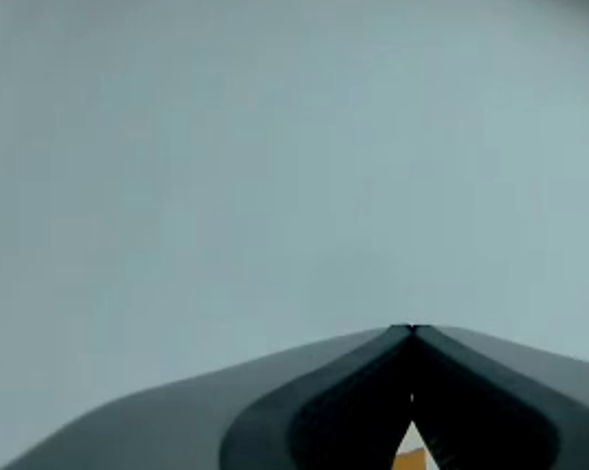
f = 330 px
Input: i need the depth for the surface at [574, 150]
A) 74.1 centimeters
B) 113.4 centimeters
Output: A) 74.1 centimeters
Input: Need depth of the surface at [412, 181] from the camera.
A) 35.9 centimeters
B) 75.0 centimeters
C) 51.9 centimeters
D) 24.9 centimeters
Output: B) 75.0 centimeters
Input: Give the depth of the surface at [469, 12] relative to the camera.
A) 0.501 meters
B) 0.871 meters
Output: B) 0.871 meters
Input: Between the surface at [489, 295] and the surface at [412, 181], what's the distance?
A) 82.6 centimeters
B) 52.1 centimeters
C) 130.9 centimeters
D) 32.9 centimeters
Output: D) 32.9 centimeters
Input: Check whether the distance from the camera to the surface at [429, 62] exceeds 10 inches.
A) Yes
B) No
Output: A) Yes
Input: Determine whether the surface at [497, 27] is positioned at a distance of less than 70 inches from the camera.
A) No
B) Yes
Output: B) Yes
